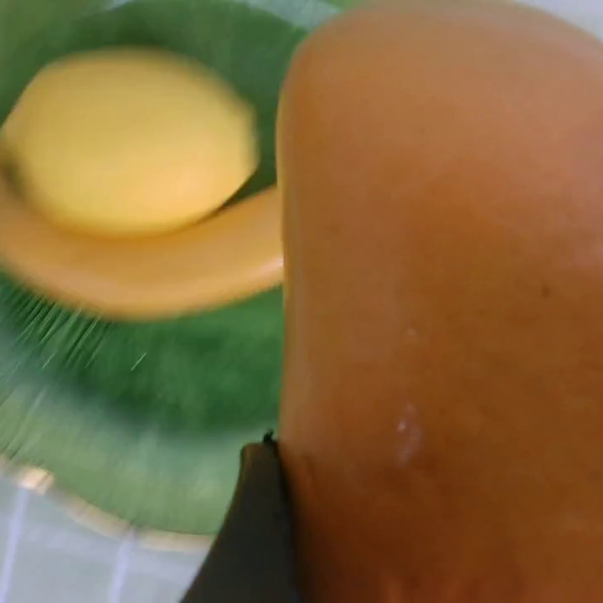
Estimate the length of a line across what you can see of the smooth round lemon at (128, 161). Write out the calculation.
True size ≈ 6.4 cm
Opposite edges: (118, 48), (135, 234)
Size in pixels = √((135 - 118)² + (234 - 48)²) = 187 px
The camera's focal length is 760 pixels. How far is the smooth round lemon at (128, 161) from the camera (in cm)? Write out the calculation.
Distance = focal length × true size / size in pixels = 760 × 6.4 / 187 = 26.0 cm
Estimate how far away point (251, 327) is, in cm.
31.3
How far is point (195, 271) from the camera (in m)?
0.26
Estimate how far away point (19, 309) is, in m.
0.32
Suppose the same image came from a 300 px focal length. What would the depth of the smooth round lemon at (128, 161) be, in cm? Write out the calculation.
Distance = focal length × true size / size in pixels = 300 × 6.4 / 187 = 10.3 cm
